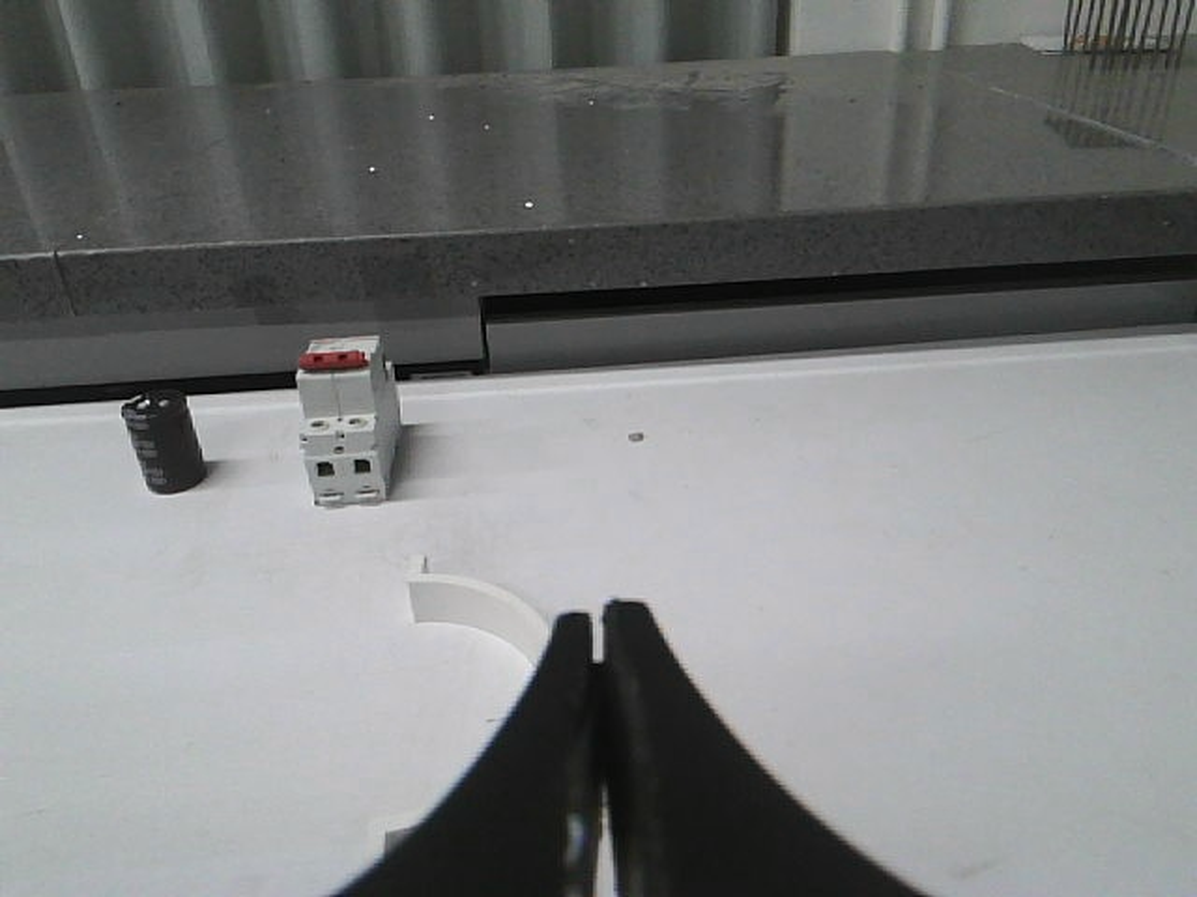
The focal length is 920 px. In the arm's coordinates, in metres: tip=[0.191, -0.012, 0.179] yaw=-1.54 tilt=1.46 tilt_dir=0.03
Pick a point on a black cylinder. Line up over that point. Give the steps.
Black cylinder: at (156, 415)
Where the gripper would land: below the picture
Offset right in the picture ≈ -0.224 m
Offset up in the picture ≈ 0.323 m
Picture right, in the arm's axes = (cos(yaw), sin(yaw)) = (cos(-1.54), sin(-1.54)) = (0.031, -1.000)
Picture up, in the arm's axes = (-sin(yaw), cos(yaw)) = (1.000, 0.031)
Move = offset right × picture right + offset up × picture up = -0.224 × (0.031, -1.000) + 0.323 × (1.000, 0.031) = (0.316, 0.234) m
New position = tip + move = (0.191, -0.012) + (0.316, 0.234) = (0.507, 0.222) m
Length of the move = √(0.316² + 0.234²) = 0.393 m
Lined up before moving (within 0.02 m)? 0.393 ≥ 0.02, so no
